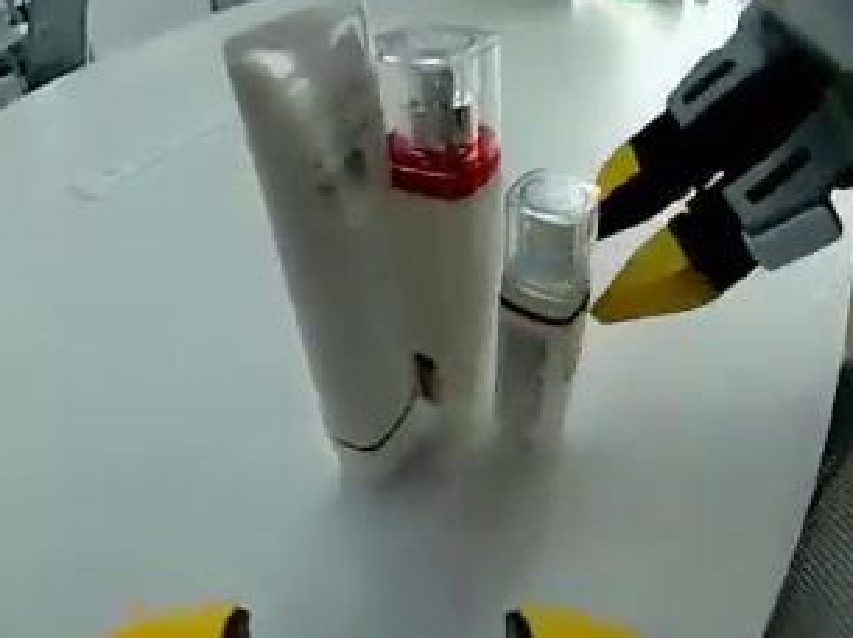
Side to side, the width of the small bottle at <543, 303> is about 3 centimeters.
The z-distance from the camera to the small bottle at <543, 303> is 19 centimeters.
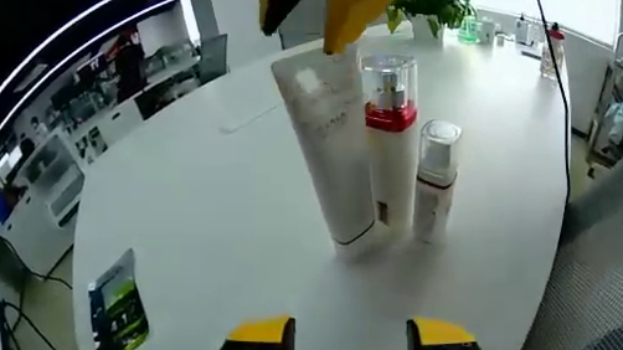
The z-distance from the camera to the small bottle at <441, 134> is 17 centimeters.
